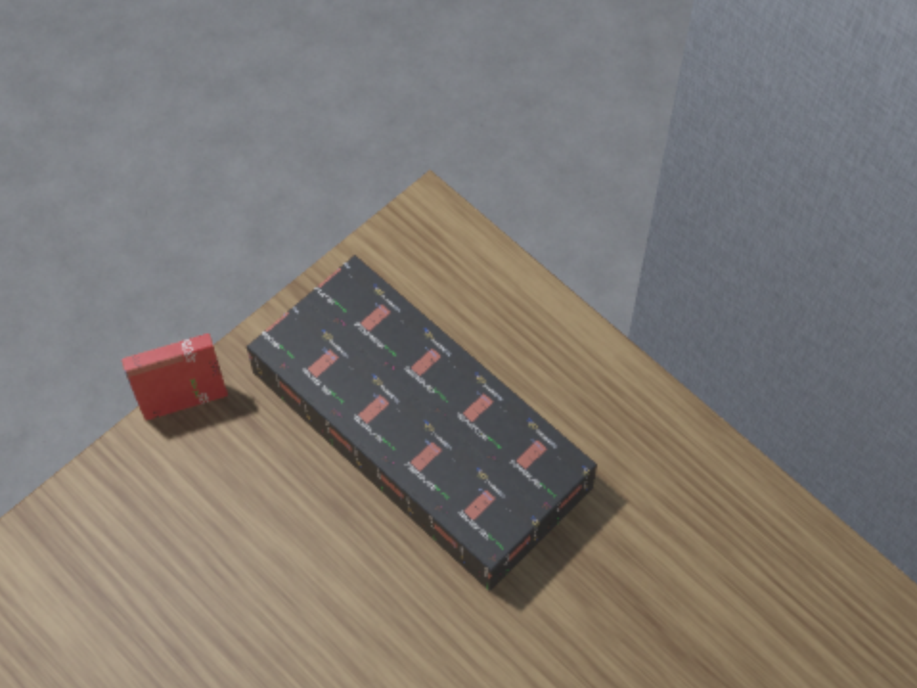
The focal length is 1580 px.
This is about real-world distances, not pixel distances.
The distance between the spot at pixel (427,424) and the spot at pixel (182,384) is 17.4 centimetres.
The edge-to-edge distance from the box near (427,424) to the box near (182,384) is 2.1 centimetres.
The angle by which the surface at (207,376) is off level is 90°.
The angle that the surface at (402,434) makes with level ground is 0°.
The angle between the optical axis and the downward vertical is 28°.
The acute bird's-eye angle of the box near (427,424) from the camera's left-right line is 44°.
